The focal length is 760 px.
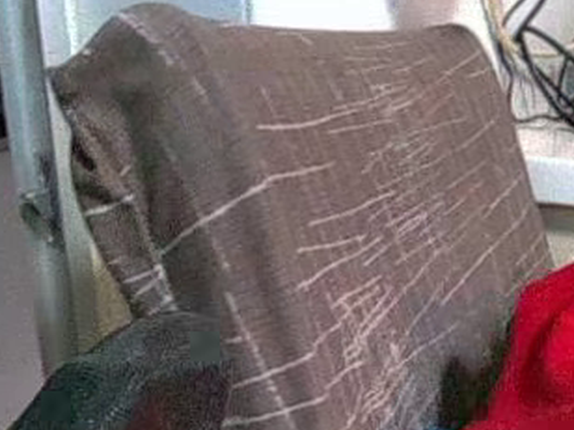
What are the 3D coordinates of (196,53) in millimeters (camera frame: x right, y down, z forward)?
(-32, -59, 294)

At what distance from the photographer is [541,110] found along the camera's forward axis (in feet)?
2.607

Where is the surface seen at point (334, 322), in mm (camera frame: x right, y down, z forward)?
(20, 46, 320)

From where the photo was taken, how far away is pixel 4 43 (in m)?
0.492

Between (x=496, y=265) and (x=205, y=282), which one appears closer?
(x=205, y=282)

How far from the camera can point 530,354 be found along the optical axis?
31.8 cm

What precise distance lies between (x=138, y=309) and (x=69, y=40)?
0.233m

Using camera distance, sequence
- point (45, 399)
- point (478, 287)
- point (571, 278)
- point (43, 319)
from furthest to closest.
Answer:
point (43, 319), point (478, 287), point (571, 278), point (45, 399)

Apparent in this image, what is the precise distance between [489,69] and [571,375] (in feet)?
1.035

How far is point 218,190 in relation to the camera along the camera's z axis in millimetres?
284

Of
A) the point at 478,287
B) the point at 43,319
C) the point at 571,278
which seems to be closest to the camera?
the point at 571,278

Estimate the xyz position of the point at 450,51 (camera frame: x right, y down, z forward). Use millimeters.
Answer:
(112, -112, 519)

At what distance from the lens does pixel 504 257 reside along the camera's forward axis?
503mm

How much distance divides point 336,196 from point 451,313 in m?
0.127

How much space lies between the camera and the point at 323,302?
31.3 centimetres

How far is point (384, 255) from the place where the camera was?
1.241 feet

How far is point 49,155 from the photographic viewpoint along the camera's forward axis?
510 millimetres

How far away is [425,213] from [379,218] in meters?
0.056

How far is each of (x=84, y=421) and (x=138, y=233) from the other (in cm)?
23.0

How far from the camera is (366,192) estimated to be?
14.80 inches

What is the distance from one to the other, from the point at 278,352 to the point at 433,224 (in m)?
0.173

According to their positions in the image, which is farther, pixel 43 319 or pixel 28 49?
pixel 43 319

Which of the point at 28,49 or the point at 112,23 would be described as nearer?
the point at 112,23
